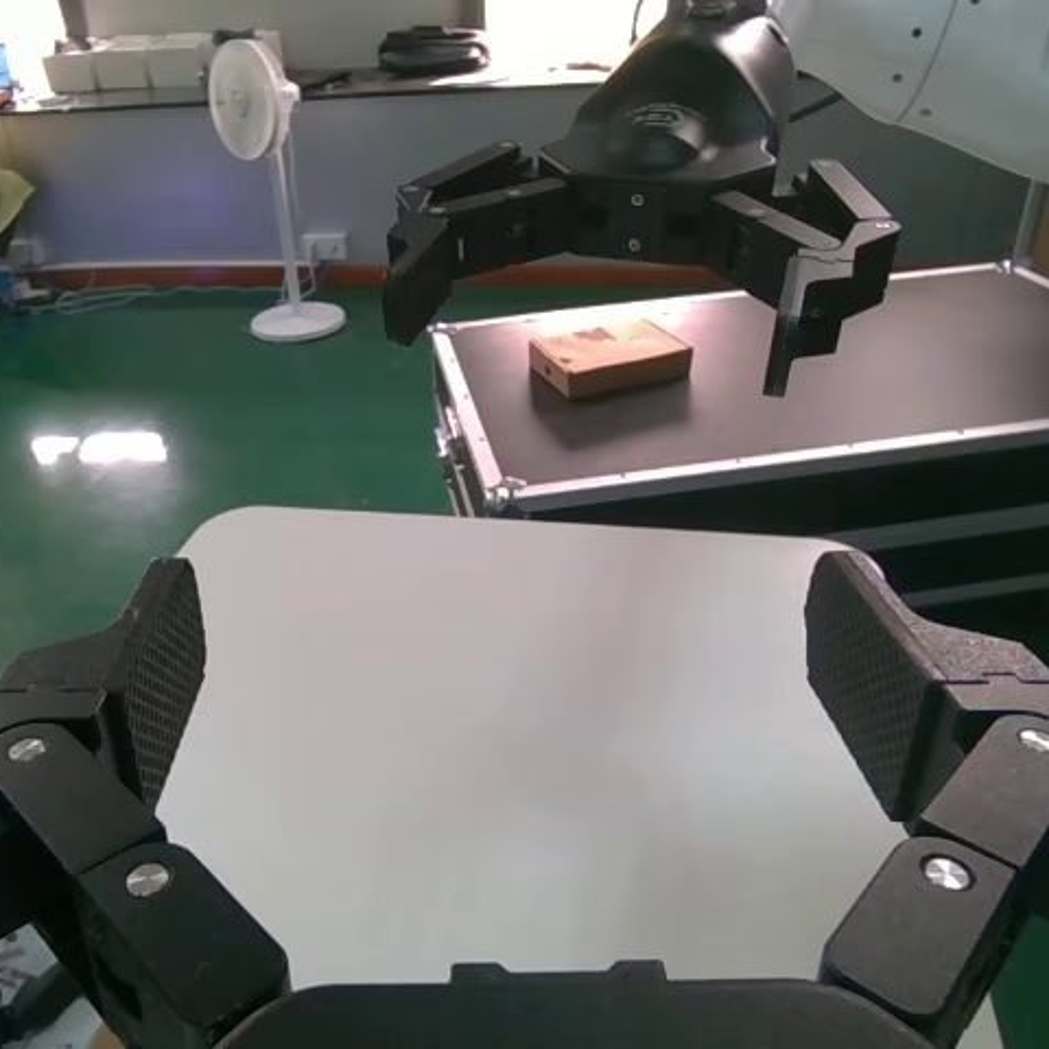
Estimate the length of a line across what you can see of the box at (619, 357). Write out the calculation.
Real size ~ 26.9 cm
Opposite edges: (535, 371), (690, 346)
Size in pixels = sqrt((690 - 535)**2 + (371 - 346)**2) = 157 px
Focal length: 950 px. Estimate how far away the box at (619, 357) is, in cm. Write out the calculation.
Distance from the camera = focal length * real size / size in pixels = 950 * 26.9 / 157 = 162.8 cm
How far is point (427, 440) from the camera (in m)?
2.87
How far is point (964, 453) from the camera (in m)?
1.43
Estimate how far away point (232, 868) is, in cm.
55.3
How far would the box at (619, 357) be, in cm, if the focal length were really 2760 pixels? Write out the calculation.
Distance from the camera = focal length * real size / size in pixels = 2760 * 26.9 / 157 = 472.9 cm
